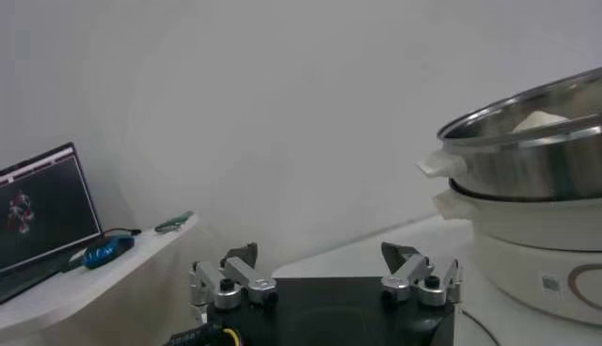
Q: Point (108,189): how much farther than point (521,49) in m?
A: 0.167 m
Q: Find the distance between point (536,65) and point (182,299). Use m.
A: 1.007 m
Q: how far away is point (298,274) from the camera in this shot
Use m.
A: 0.678 m
